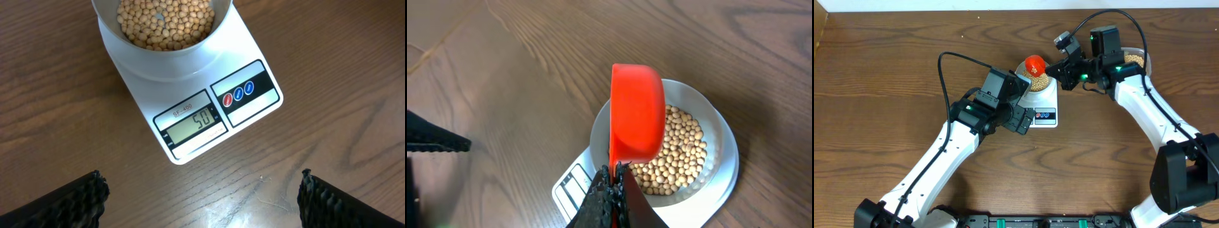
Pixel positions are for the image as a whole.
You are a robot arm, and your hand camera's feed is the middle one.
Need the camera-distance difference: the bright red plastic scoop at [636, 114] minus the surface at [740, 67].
-0.15 meters.

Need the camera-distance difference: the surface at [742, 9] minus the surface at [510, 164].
-0.06 meters.

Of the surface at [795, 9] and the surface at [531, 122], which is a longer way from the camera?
The surface at [531, 122].

